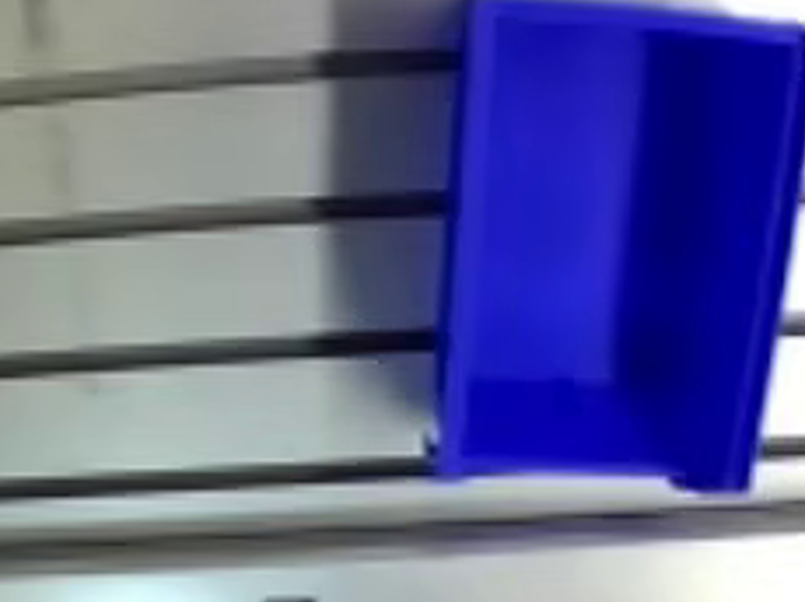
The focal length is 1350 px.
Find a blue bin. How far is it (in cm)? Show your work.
Pixel: (638, 103)
Opposite edges: (450, 233), (785, 262)
Span in pixels = sqrt((785 - 450)^2 + (262 - 233)^2) = 336 px
Actual span ≈ 10.3 cm
Depth = focal length * actual span / span in pixels = 1350 * 10.3 / 336 = 41.4 cm
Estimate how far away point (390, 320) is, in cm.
47.3
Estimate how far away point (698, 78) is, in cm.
43.2
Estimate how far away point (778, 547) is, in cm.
50.8
